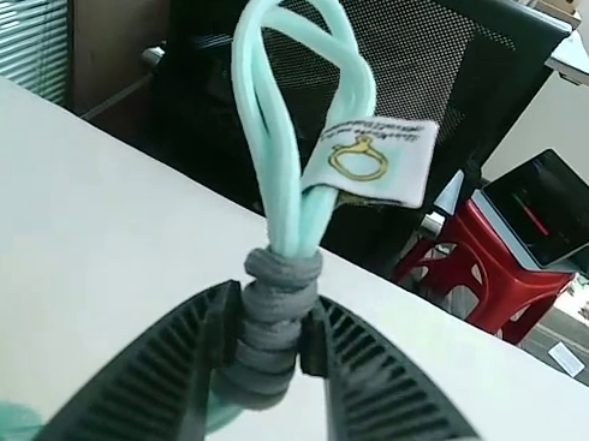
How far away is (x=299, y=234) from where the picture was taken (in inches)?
4.85

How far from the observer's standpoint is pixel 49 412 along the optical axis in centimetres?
30.7

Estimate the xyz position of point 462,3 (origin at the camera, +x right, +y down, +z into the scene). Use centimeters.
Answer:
(19.2, -24.9, 62.1)

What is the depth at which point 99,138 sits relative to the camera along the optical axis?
490 mm

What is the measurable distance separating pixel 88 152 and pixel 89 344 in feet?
0.634

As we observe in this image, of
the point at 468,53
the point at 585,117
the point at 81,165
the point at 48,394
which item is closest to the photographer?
the point at 48,394

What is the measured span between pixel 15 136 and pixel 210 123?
0.362 metres

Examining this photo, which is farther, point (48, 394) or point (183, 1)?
point (183, 1)

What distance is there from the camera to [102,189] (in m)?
0.445

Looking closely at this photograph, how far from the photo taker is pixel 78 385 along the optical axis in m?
0.323

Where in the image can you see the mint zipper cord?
[279,167]

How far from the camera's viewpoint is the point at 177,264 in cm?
41.8

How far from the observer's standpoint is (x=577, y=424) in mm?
461

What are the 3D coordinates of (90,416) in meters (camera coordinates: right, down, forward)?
(-0.032, 0.031, 0.086)

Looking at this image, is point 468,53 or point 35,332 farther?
point 468,53

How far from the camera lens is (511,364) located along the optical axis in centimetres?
48.4

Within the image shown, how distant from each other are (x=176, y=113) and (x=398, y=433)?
764 millimetres

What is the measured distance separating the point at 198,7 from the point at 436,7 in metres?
0.307
